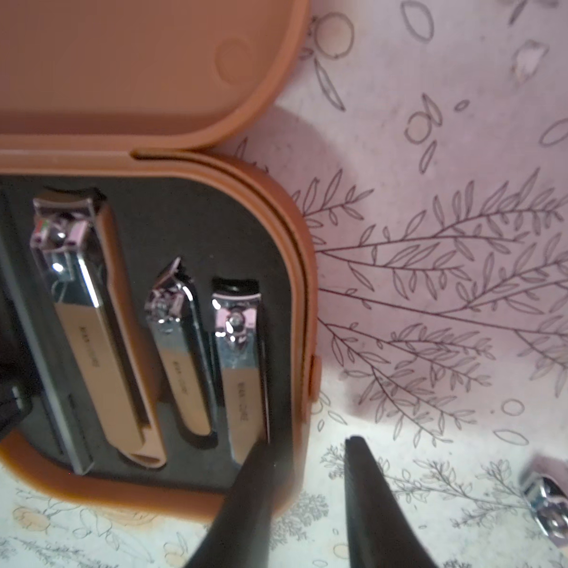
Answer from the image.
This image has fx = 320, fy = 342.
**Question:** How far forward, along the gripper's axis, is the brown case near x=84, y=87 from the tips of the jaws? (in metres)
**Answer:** 0.02 metres.

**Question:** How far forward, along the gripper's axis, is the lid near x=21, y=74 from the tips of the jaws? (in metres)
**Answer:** 0.02 metres.

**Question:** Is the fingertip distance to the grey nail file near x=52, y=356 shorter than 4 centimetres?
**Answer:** No.

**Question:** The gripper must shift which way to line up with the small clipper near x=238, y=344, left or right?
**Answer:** Left.

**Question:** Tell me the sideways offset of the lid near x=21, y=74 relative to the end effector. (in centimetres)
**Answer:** 7 centimetres to the left.

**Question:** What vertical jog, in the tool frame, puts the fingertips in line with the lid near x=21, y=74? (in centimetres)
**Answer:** 9 centimetres up.

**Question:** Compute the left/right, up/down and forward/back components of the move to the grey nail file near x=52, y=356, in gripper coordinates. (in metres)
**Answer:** 0.08 metres to the left, 0.03 metres up, 0.01 metres forward.

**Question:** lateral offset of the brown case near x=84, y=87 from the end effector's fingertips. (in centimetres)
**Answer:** 5 centimetres to the left.

